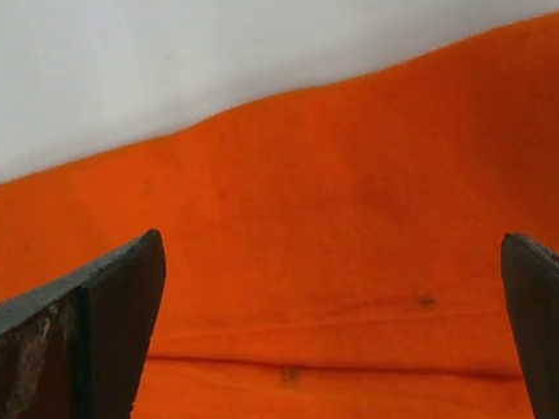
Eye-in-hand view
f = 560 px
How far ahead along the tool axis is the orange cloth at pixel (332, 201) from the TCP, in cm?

around 6.1 cm

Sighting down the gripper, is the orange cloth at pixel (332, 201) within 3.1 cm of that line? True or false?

false

